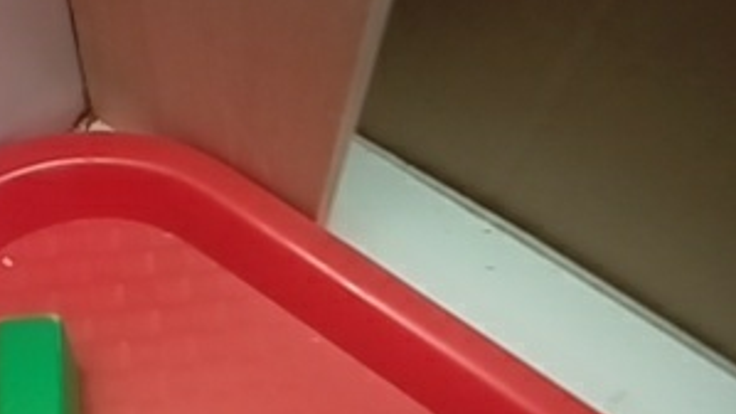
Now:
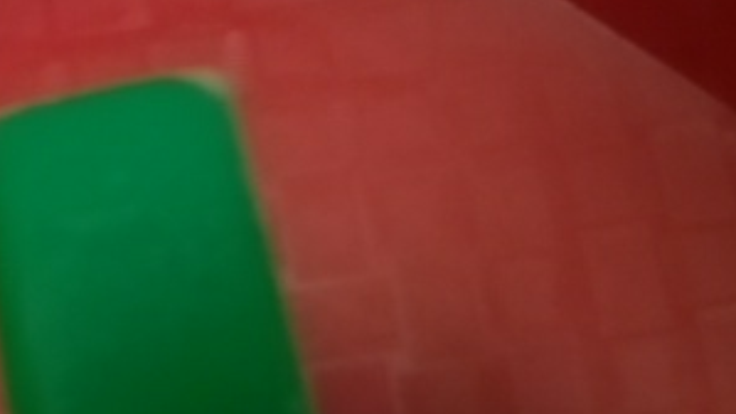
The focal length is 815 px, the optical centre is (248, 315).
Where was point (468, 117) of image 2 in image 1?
[202, 316]
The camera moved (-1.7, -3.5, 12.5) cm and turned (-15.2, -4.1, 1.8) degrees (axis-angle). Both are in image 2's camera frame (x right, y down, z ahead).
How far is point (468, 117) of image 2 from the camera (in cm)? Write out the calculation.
In image 1: (202, 316)
Lens distortion: small
With the camera's turn undone = (202, 316) rotated by (15.2, 4.1, -1.8) degrees = (257, 95)
Shift in x = 257 - 468 = -211 px
Pixels from centre = 257 - 248 = 9 px
Depth = (focal length · move right - pixels from centre · move ahead) / shift = (815 · (-1.7) - 9 · 12.5) / (-211) = (-1385.5 - 112.5) / (-211) = -1498 / (-211) = 7.1 cm
